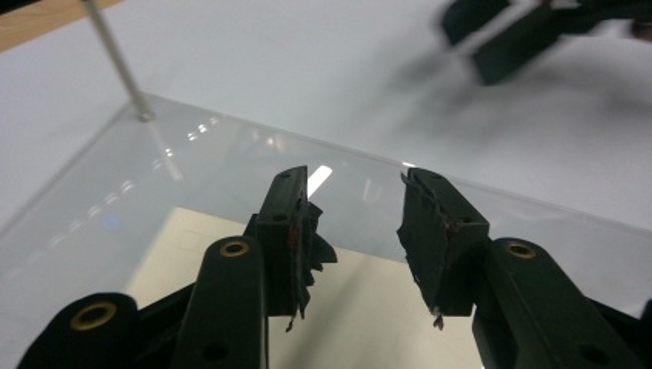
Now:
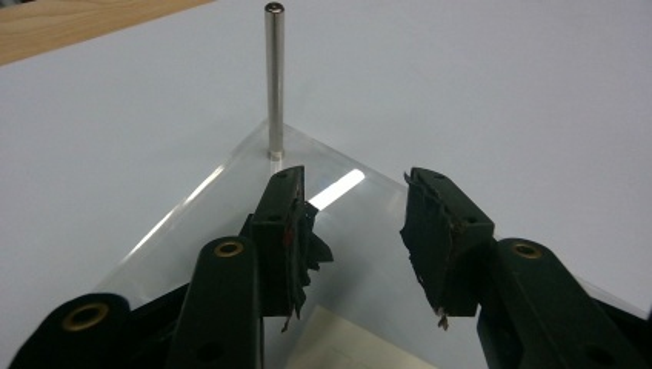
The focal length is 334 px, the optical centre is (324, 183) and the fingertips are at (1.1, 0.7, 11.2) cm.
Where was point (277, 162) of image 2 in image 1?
[148, 123]
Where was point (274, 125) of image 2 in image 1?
[131, 92]
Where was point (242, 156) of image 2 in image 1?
[118, 124]
